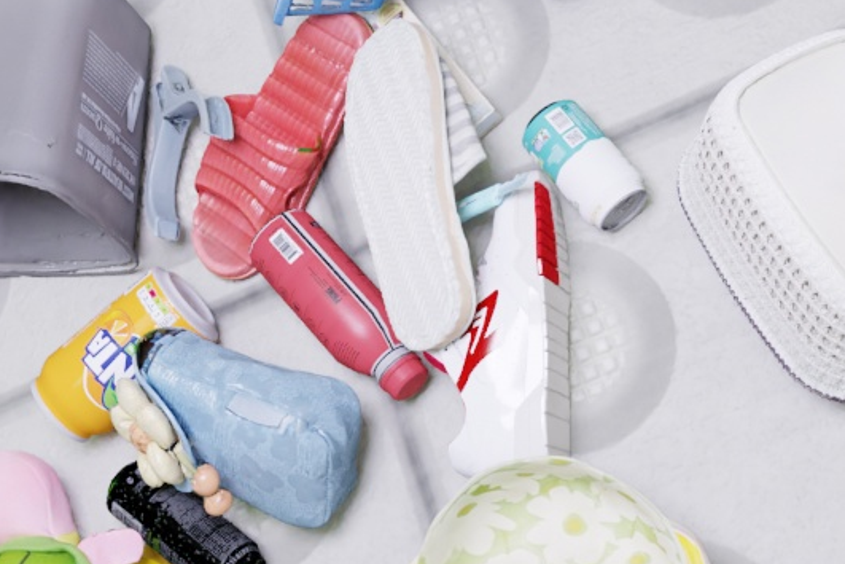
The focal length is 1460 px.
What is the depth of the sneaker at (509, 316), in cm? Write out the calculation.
Edge pixels: (505, 201), (505, 464)
Physical size parallel to the image plane ≈ 19.7 cm
Apparent size = 464 − 201 = 263 px
Distance from the camera = focal length × physical size ÷ apparent size = 1460 × 19.7 ÷ 263 = 109.4 cm
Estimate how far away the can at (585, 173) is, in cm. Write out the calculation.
Edge pixels: (537, 112), (632, 220)
Physical size parallel to the image plane ≈ 11.1 cm
Apparent size = √((632 − 537)² + (220 − 112)²) = 144 px
Distance from the camera = focal length × physical size ÷ apparent size = 1460 × 11.1 ÷ 144 = 112.5 cm
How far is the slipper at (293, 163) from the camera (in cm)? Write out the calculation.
Edge pixels: (342, 14), (221, 278)
Physical size parallel to the image plane ≈ 24.0 cm
Apparent size = √((342 − 221)² + (278 − 14)²) = 290 px
Distance from the camera = focal length × physical size ÷ apparent size = 1460 × 24.0 ÷ 290 = 120.8 cm
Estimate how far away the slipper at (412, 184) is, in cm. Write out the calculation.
Edge pixels: (379, 25), (463, 335)
Physical size parallel to the image plane ≈ 24.7 cm
Apparent size = √((463 − 379)² + (335 − 25)²) = 321 px
Distance from the camera = focal length × physical size ÷ apparent size = 1460 × 24.7 ÷ 321 = 112.3 cm
